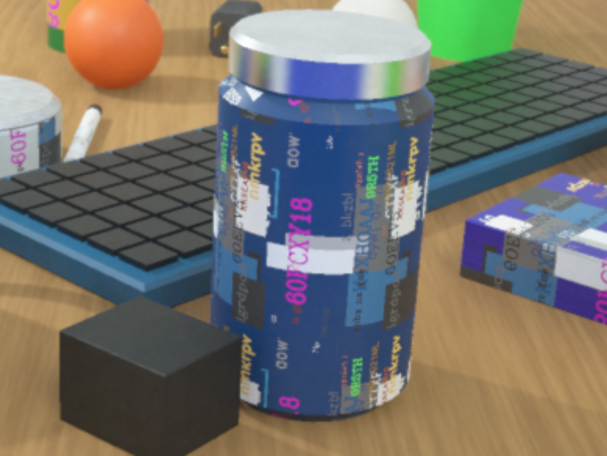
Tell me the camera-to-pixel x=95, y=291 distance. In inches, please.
20.4
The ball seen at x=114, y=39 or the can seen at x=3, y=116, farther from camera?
ball
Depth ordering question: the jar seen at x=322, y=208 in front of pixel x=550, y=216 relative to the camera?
Yes.
